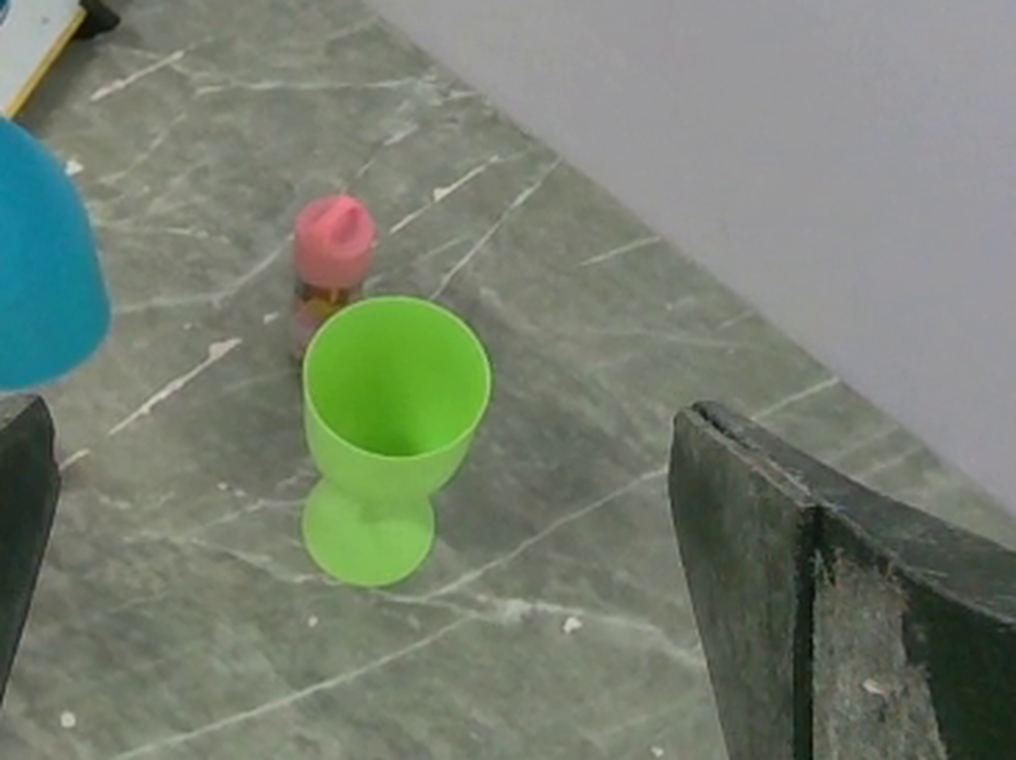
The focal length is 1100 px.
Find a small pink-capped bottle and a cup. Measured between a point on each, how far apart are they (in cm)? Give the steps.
Small pink-capped bottle: at (338, 232), depth ≈ 57.2 cm
Cup: at (393, 366), depth ≈ 52.9 cm
Offset across the image ≈ 7.3 cm
Depth offset = 57.2 - 52.9 = 4.3 cm
Distance = sqrt(offset across the image^2 + depth offset^2) = sqrt(7.3^2 + 4.3^2) = 8.5 cm
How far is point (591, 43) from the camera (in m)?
0.71
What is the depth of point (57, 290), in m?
0.42
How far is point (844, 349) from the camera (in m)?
0.69
